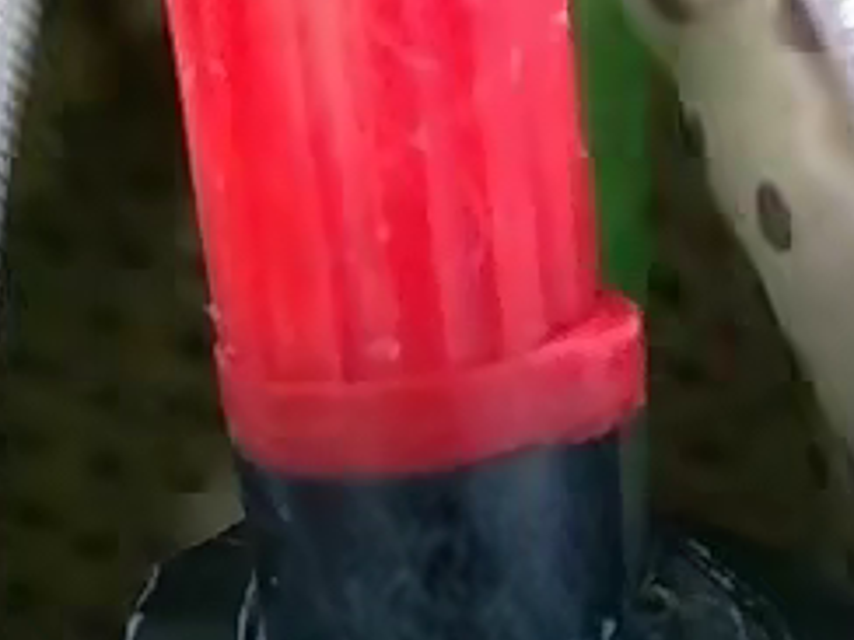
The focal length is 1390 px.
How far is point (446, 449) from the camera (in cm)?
6.6
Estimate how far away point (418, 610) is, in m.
0.067
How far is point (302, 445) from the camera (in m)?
0.068
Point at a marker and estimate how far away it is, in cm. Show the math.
Location: (432, 368)
Endpoints: (243, 471), (638, 414)
Size in the image = √((638 - 243)² + (471 - 414)²) = 399 px
True size ≈ 2.0 cm
Depth = focal length × true size / size in the image = 1390 × 2.0 / 399 = 7.0 cm
